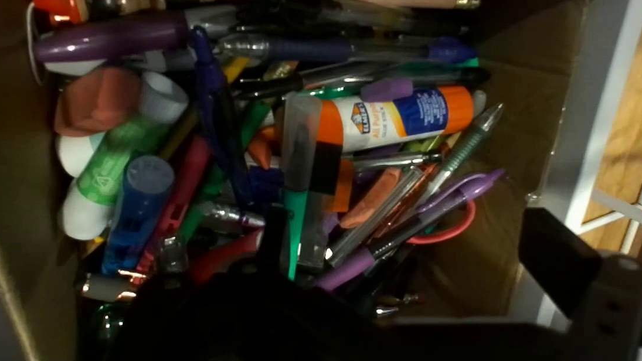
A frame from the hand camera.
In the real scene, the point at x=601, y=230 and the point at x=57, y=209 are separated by 118.3 centimetres, point to point.
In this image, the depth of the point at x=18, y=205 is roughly 14.5 centimetres.
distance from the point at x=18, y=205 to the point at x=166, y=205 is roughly 5.1 centimetres
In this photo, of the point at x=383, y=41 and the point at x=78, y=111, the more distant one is the point at x=383, y=41.
